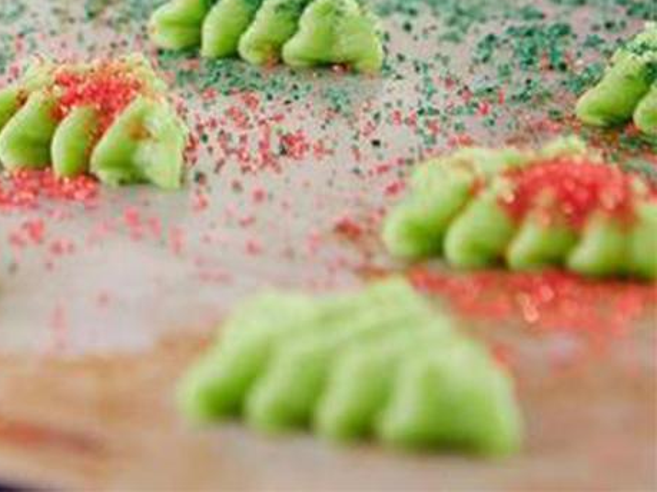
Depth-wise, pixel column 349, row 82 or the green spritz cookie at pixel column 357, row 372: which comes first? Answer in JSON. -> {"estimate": "green spritz cookie at pixel column 357, row 372"}
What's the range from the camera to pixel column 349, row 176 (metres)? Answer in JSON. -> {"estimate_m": 0.586}
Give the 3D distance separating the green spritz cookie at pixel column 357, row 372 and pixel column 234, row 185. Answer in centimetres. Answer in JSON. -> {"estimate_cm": 9.2}
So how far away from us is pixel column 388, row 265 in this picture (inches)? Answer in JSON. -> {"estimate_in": 21.7}
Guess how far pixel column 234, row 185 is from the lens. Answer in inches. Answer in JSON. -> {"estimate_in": 22.9}
